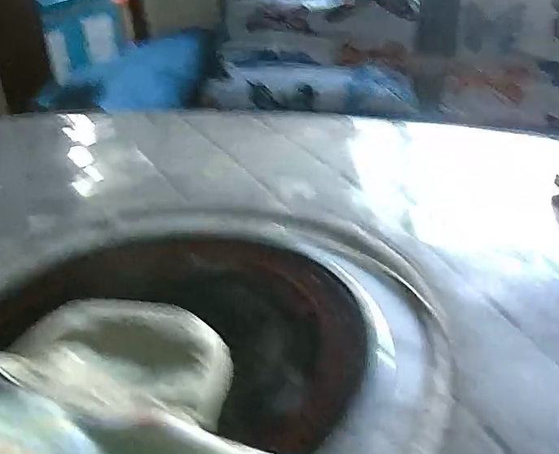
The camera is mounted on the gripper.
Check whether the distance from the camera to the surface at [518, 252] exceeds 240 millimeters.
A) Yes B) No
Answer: A) Yes
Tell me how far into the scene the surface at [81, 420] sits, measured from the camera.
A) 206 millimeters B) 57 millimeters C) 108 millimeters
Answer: A) 206 millimeters
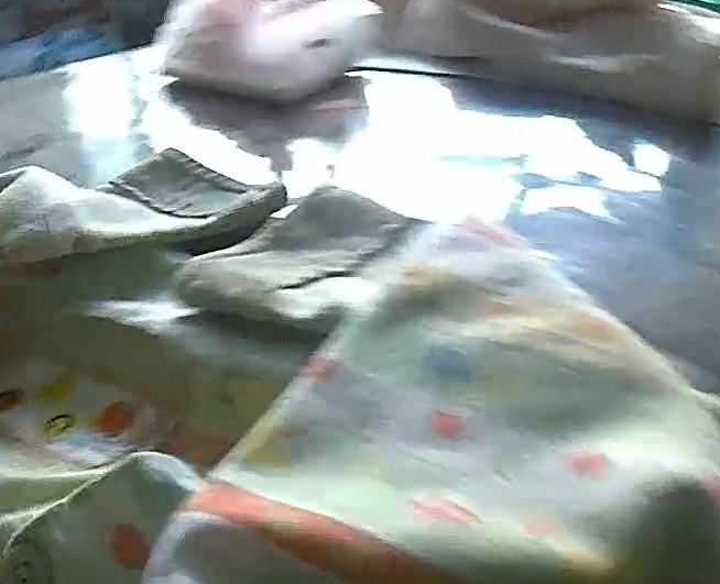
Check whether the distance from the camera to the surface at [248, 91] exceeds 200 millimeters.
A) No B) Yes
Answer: B) Yes
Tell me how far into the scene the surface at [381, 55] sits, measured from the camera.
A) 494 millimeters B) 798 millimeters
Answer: A) 494 millimeters
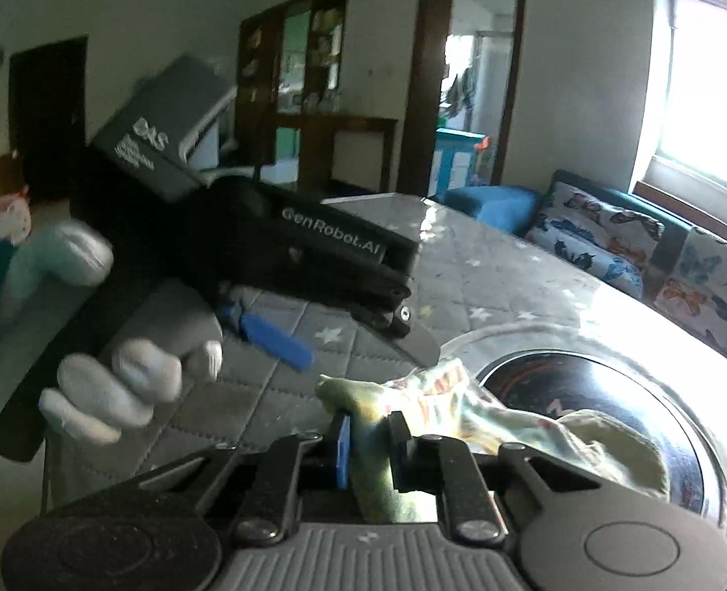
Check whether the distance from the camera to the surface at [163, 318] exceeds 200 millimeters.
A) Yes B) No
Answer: B) No
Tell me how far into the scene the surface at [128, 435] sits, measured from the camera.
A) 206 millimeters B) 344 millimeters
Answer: A) 206 millimeters
